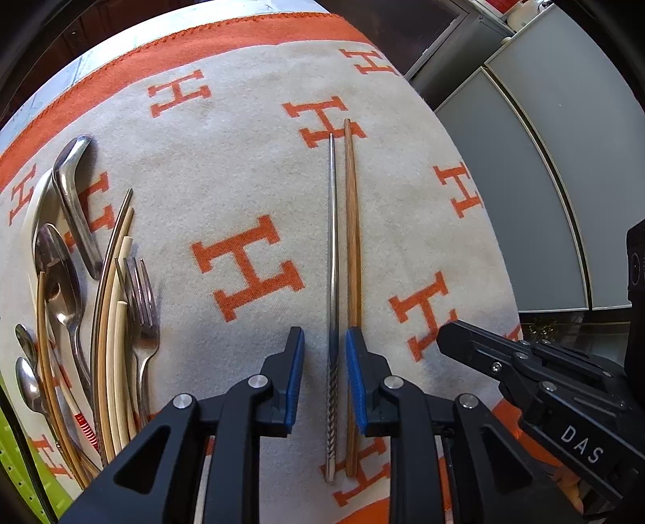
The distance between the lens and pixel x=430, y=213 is 16 cm.
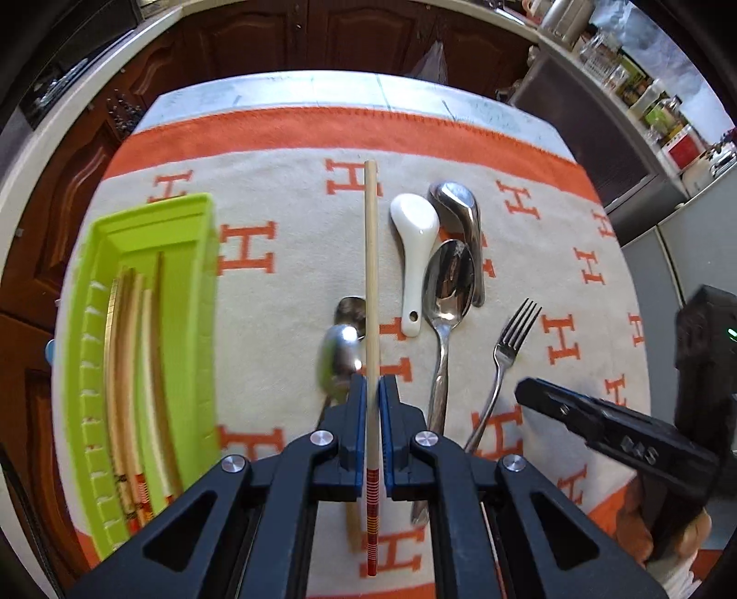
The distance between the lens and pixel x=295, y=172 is 22 cm.
